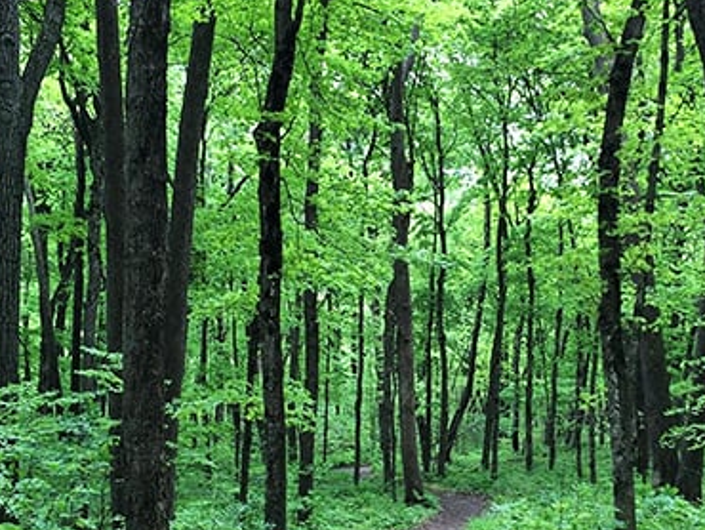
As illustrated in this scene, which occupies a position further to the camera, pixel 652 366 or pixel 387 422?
pixel 387 422

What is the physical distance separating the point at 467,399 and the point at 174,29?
654 inches

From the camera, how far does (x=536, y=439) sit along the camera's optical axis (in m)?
42.0

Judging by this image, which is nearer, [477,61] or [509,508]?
[509,508]

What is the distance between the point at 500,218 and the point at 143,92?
17.5m

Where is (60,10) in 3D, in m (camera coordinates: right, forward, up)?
(-3.76, 10.95, 3.27)

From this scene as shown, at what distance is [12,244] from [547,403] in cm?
2521

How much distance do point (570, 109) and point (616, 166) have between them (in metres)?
1.03

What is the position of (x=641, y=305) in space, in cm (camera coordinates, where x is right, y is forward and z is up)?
(429, 1117, -60)

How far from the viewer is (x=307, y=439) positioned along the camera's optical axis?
1727 cm

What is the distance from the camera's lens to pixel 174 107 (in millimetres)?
22179

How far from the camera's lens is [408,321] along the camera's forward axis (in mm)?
19176

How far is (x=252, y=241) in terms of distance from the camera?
1350 centimetres

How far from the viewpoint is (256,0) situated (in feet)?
38.3

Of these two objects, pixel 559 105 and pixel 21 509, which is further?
pixel 559 105

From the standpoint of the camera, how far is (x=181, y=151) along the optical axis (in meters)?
10.8

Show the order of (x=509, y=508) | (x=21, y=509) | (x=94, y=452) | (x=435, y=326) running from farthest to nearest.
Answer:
(x=435, y=326), (x=509, y=508), (x=94, y=452), (x=21, y=509)

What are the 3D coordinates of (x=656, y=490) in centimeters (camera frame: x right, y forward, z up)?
(515, 1247, -382)

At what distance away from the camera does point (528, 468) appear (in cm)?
2637

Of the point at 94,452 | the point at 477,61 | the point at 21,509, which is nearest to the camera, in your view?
the point at 21,509

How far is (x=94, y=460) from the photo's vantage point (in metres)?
9.00

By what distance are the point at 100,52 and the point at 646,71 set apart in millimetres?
11062

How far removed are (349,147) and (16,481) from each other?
16584 millimetres
